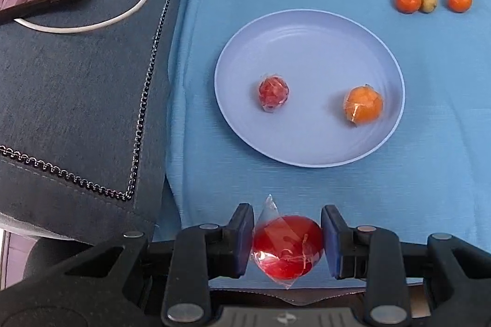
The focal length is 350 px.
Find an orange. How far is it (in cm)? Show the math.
Pixel: (364, 104)
Edges: (344, 110), (382, 99)
Apparent span = √((382 − 344)² + (110 − 99)²) = 40 px
Physical span ≈ 4.1 cm
Depth = focal length × physical span ÷ apparent span = 350 × 4.1 ÷ 40 = 35.9 cm
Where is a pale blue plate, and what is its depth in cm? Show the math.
Pixel: (322, 54)
Edges: (215, 88), (404, 88)
Apparent span = 404 − 215 = 189 px
Physical span ≈ 20.2 cm
Depth = focal length × physical span ÷ apparent span = 350 × 20.2 ÷ 189 = 37.4 cm
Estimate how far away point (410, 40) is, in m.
0.429
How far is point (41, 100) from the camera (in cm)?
19.9
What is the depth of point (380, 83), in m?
0.378
